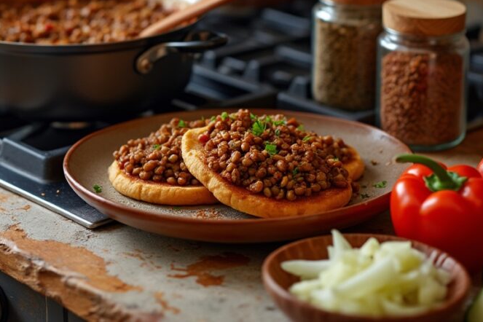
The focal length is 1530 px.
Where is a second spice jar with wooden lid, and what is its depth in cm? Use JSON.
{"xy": [423, 71], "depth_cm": 133.3}
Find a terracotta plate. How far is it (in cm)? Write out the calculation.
Position in the image: (224, 216)
Opposite edges: (69, 183), (395, 181)
Size in the image = √((395 − 69)² + (183 − 181)²) = 326 px
Actual size ≈ 25.6 cm
Depth = focal length × actual size ÷ size in the image = 1530 × 25.6 ÷ 326 = 120.1 cm
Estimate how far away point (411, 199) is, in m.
1.139
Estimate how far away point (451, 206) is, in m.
1.122
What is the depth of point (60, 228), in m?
1.222
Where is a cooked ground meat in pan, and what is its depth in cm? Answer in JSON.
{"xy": [58, 18], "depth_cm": 148.8}
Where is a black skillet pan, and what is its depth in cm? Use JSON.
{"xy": [57, 65], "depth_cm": 133.0}
